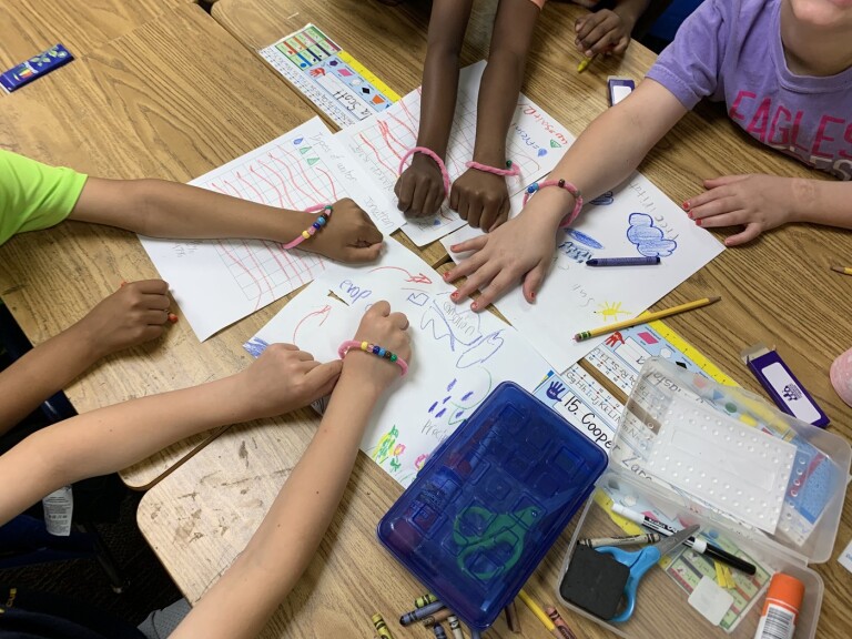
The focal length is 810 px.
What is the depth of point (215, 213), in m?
0.88
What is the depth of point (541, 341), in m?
0.84
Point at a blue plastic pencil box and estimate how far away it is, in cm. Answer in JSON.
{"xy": [492, 504], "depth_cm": 72.6}
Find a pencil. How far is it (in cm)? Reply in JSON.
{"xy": [643, 318], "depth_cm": 85.5}
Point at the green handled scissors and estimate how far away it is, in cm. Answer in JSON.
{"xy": [492, 538], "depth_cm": 71.2}
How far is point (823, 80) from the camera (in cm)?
89.9
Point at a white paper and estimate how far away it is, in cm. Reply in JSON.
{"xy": [435, 346], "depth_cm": 83.5}
